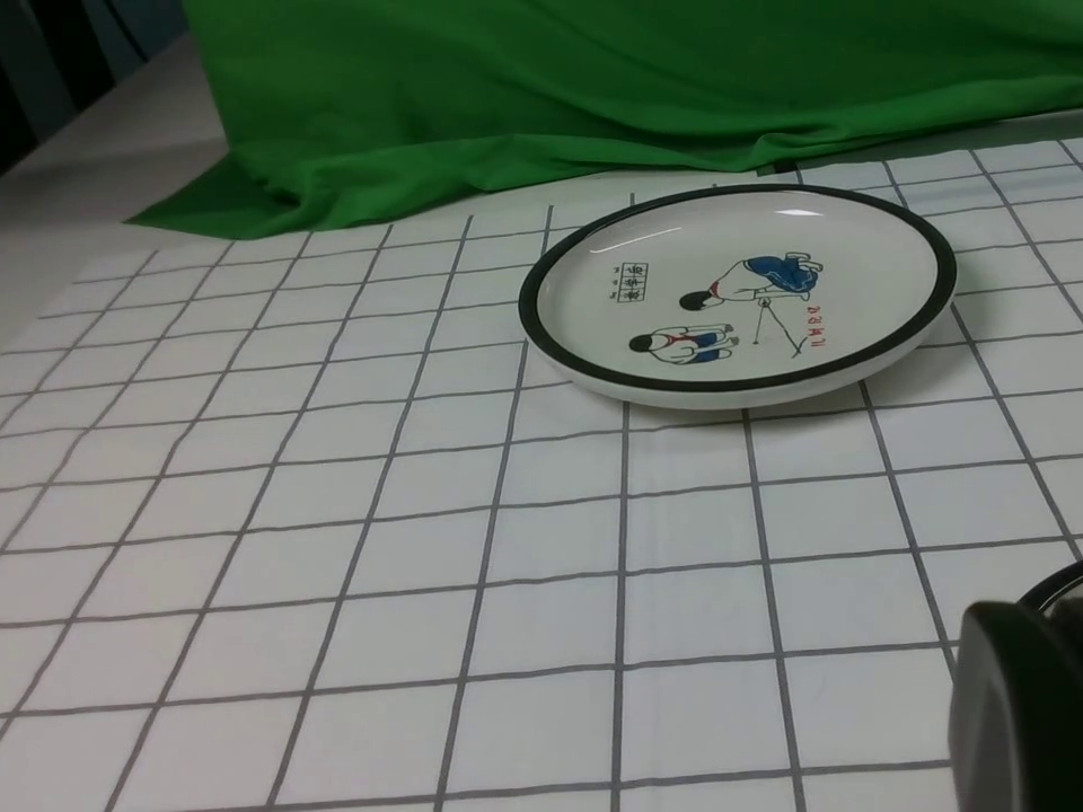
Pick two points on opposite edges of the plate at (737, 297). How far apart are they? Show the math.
Real size ≈ 18.2 cm
Edge pixels: (521, 320), (956, 274)
Size in pixels = √((956 - 521)² + (320 - 274)²) = 437 px
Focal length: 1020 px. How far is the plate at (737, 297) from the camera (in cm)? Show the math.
Distance = focal length · real size / size in pixels = 1020 · 18.2 / 437 = 42.5 cm
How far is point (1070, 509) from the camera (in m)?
0.333
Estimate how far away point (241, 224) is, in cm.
60.8
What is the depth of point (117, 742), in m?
0.304
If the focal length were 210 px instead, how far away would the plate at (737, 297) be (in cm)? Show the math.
Distance = focal length · real size / size in pixels = 210 · 18.2 / 437 = 8.7 cm
